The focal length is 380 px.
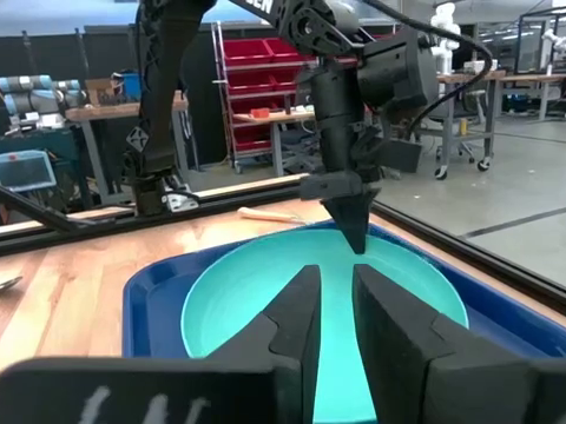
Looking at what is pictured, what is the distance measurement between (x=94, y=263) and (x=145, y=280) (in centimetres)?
14.4

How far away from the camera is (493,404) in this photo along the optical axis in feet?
0.13

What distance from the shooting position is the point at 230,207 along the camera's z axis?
0.73 metres

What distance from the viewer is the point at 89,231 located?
65.3cm

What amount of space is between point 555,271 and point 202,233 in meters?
1.95

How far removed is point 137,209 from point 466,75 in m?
3.36

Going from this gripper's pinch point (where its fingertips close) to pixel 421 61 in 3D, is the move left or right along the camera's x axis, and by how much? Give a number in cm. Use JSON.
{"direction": "right", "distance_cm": 11.6}

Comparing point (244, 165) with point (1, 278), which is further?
point (244, 165)

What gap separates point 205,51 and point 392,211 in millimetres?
3516

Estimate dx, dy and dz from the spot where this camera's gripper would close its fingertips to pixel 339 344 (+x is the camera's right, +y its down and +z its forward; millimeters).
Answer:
(36, 101, 232)

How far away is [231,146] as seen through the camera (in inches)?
147.09

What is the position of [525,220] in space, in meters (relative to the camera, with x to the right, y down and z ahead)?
(1.603, 0.059, 2.431)

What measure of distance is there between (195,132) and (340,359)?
3.80 m

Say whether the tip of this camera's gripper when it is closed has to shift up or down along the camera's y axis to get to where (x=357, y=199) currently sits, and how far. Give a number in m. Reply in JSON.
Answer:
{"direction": "up", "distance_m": 0.032}

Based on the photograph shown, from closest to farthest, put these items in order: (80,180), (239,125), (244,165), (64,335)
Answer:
(64,335), (80,180), (239,125), (244,165)

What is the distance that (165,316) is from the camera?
414mm

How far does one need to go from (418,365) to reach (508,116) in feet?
24.33

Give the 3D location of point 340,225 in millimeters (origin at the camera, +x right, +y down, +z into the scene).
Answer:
(65, 15, 426)

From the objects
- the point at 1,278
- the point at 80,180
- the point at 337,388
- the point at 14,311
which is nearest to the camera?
the point at 337,388

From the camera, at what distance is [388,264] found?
0.41m

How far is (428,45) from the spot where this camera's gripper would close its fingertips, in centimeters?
33.3

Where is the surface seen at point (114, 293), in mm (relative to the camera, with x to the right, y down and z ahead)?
(-207, 101, 474)

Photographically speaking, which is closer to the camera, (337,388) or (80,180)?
(337,388)

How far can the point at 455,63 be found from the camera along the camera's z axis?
4.07 meters

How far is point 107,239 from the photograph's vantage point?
2.115 ft

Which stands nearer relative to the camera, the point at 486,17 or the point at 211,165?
the point at 211,165

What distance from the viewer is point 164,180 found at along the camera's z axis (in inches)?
28.19
